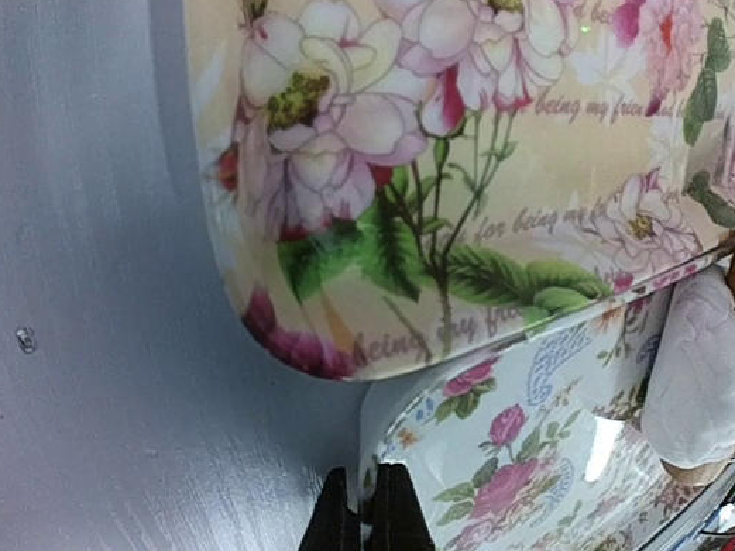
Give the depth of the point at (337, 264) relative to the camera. 0.075 meters
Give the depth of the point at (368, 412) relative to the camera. 0.092 meters
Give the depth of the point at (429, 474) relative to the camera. 0.110 meters
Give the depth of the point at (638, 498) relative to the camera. 0.214 meters
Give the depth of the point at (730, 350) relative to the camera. 0.108 meters
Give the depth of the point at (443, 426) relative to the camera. 0.104 meters
